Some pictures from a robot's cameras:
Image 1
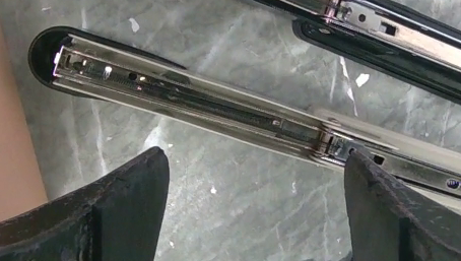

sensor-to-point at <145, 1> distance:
21.4 centimeters
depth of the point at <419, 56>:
21.8 centimeters
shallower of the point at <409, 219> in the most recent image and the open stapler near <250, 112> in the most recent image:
The point at <409, 219> in the most recent image
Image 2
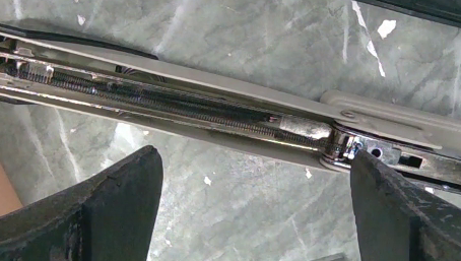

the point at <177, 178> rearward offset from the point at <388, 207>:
10.7 centimeters
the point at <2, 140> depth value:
19.8 centimeters
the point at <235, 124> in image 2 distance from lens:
17.3 centimeters
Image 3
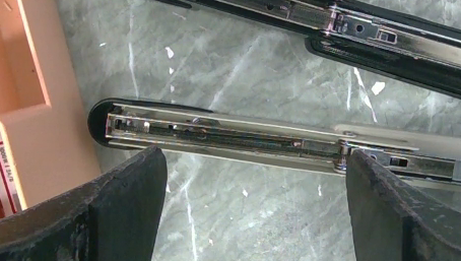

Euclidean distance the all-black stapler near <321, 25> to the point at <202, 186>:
12.2 centimeters
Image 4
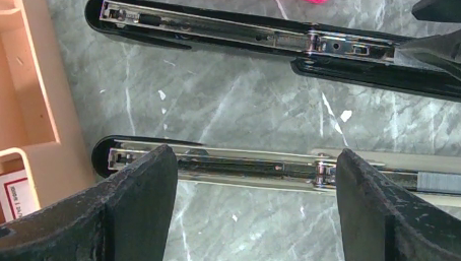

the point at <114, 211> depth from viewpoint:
9.4 centimeters
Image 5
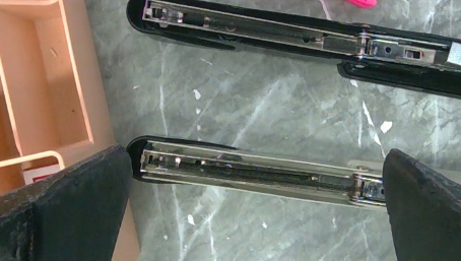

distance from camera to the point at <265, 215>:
29.6 centimeters
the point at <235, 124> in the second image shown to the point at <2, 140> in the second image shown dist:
10.3 centimeters
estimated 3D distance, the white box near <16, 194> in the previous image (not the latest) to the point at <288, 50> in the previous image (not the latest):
19.3 centimeters
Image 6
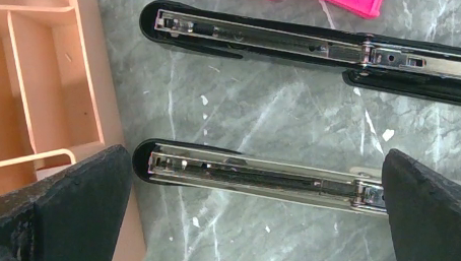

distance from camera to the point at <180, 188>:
30.4 centimeters
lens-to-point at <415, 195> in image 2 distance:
9.7 centimeters
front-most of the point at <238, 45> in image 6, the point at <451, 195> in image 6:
The point at <451, 195> in image 6
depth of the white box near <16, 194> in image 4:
28.9 centimeters
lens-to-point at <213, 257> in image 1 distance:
26.0 centimeters
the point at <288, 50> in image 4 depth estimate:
27.9 centimeters
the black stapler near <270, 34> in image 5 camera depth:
26.4 centimeters
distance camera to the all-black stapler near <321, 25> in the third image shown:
23.2 centimeters
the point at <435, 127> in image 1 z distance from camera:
26.6 centimeters
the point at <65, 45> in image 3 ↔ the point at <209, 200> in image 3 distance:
12.7 centimeters
